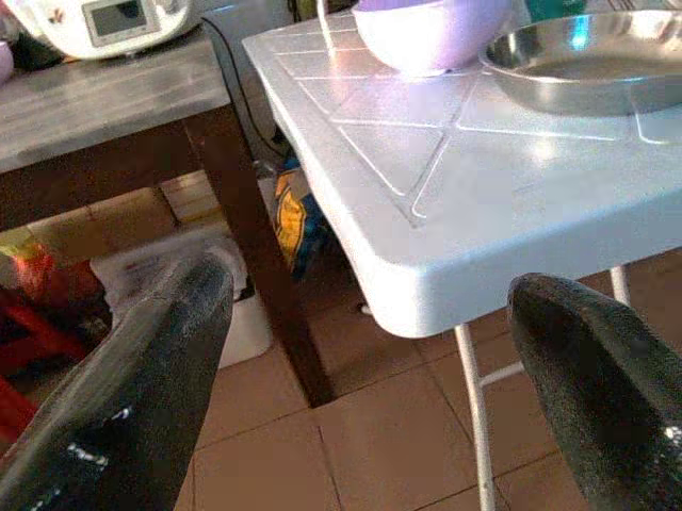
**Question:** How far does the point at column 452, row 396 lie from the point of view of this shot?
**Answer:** about 88.0 cm

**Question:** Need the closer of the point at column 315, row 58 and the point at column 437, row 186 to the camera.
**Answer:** the point at column 437, row 186

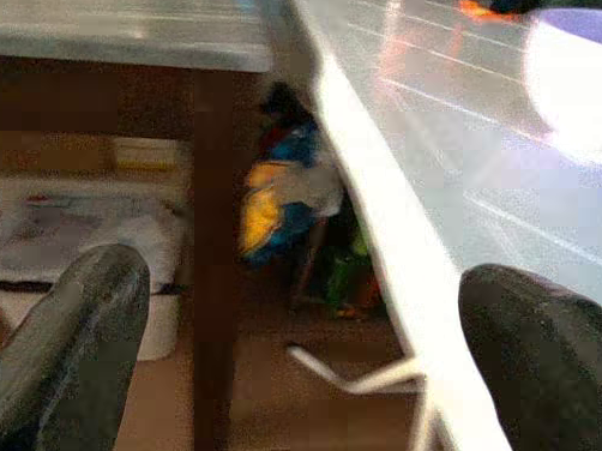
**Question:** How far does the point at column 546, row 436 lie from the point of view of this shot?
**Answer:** about 7.3 cm

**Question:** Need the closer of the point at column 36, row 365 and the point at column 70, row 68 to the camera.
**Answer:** the point at column 36, row 365

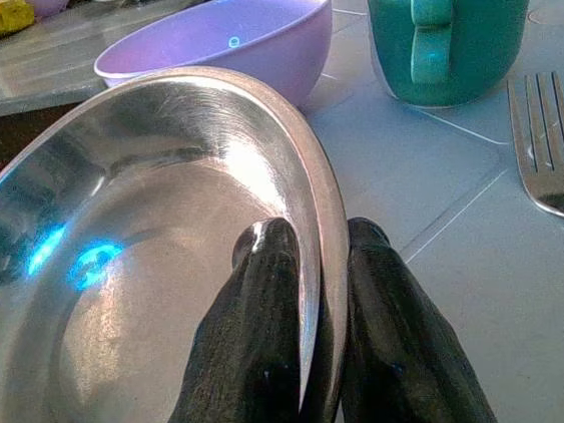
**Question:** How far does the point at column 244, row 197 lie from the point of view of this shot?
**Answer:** about 13.6 cm

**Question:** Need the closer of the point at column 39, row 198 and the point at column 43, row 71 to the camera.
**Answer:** the point at column 39, row 198

